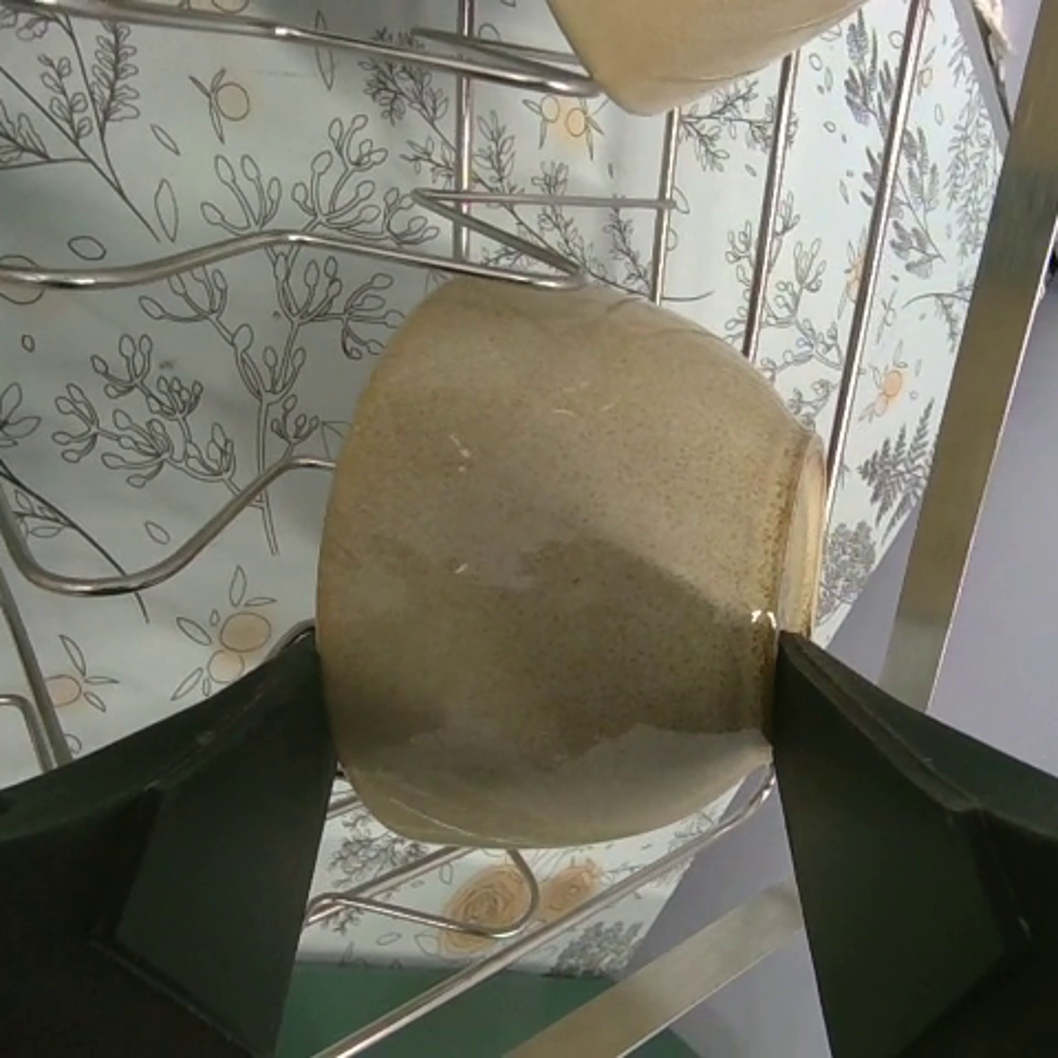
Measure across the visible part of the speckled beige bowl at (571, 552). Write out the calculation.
Actual size ≈ 9.0 cm
Edges: (546, 844), (591, 286)
Size in pixels = √((591 - 546)² + (844 - 286)²) = 560 px
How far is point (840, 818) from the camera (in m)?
0.107
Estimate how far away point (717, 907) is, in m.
0.409
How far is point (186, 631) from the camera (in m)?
0.207
